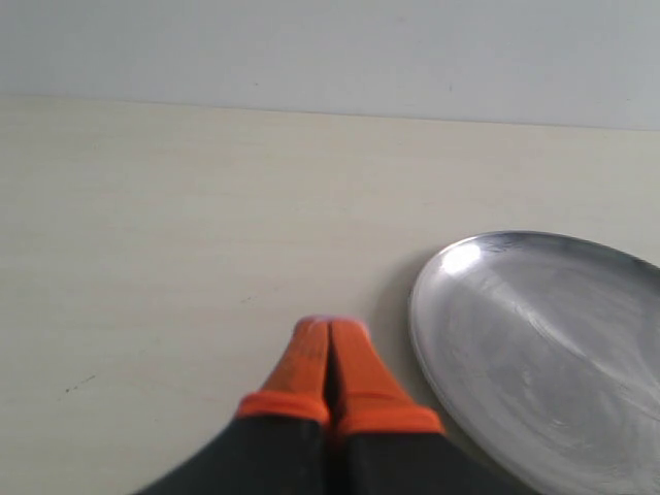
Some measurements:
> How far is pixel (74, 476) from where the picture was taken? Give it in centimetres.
26.2
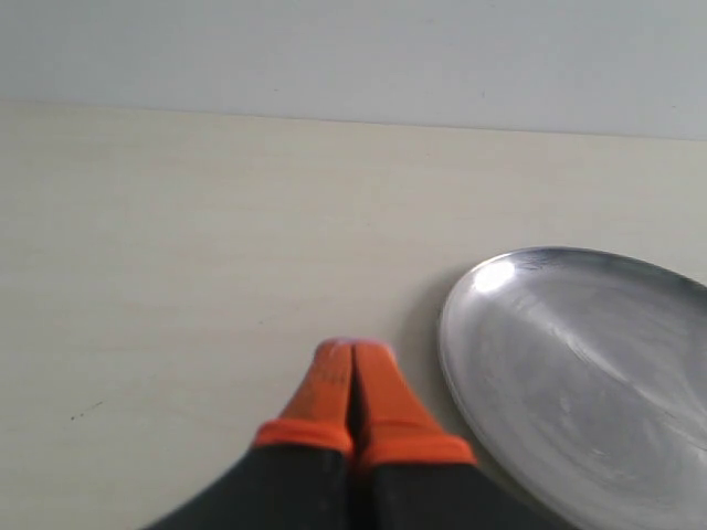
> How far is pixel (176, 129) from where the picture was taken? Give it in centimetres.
60.2
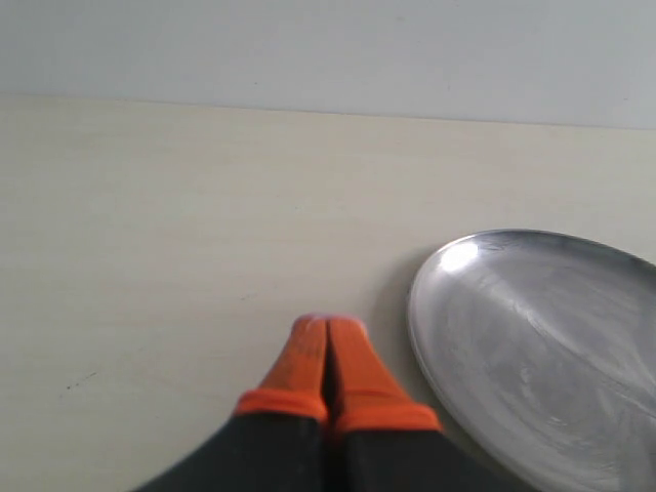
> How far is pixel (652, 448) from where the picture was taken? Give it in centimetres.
30.4
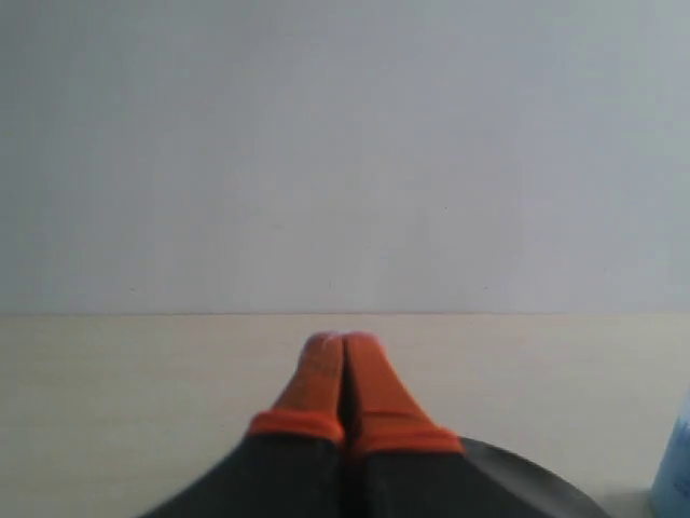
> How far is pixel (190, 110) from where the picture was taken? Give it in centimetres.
60.1
